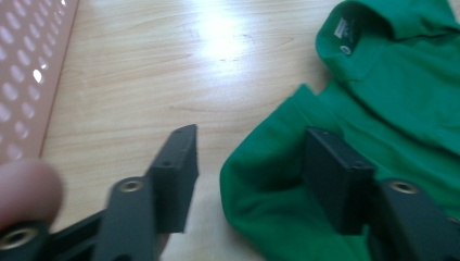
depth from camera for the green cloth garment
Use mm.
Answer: The depth of the green cloth garment is 175mm.
